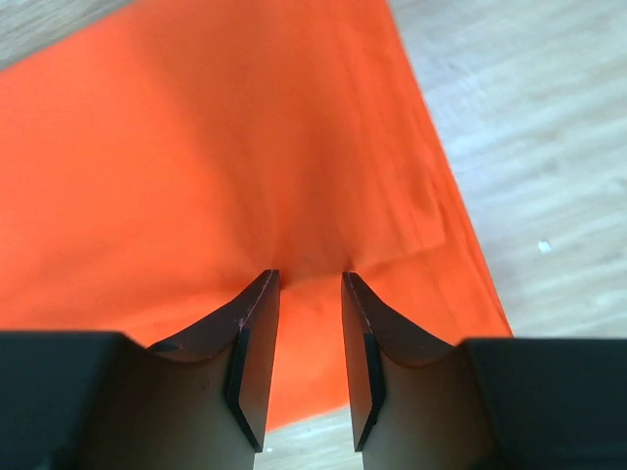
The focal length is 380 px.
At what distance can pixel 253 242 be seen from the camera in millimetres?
158

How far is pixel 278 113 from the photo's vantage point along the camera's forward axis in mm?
140

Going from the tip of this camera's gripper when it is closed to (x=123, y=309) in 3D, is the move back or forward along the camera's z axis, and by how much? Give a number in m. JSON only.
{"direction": "forward", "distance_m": 0.019}

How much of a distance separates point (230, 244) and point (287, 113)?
5.7 cm

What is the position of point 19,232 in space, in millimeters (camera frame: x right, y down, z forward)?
(-127, -1, 163)

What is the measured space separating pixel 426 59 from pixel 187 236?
0.373 ft

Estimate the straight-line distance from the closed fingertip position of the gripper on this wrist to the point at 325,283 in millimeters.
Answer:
18

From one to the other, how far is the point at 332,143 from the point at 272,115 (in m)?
0.024

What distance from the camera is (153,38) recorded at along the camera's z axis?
0.432ft

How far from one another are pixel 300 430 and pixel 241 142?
16.4cm

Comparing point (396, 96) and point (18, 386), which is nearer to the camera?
point (18, 386)

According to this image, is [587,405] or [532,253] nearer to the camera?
[587,405]

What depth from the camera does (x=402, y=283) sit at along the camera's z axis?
167 millimetres

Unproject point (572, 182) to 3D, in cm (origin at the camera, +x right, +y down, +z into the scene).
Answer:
(10.4, -2.1, 15.3)

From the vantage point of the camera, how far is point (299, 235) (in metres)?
0.157

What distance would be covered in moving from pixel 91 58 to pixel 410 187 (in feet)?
0.416

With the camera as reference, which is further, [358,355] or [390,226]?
[390,226]

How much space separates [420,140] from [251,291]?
8.4cm

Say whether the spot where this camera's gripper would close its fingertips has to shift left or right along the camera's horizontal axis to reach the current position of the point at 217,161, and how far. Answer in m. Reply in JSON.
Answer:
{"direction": "left", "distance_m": 0.035}

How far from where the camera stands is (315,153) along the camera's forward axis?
0.477 feet

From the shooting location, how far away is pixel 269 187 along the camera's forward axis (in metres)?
0.150

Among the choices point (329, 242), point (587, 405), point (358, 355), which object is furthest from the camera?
point (329, 242)

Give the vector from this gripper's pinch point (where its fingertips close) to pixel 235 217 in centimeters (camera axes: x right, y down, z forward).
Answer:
(-2.9, -2.5, 0.5)

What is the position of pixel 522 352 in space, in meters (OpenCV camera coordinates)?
(0.018, 0.011, 0.034)

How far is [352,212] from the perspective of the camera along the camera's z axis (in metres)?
0.152

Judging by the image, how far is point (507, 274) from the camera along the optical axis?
0.562 ft

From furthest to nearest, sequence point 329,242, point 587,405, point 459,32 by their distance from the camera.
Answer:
point 329,242 > point 459,32 > point 587,405
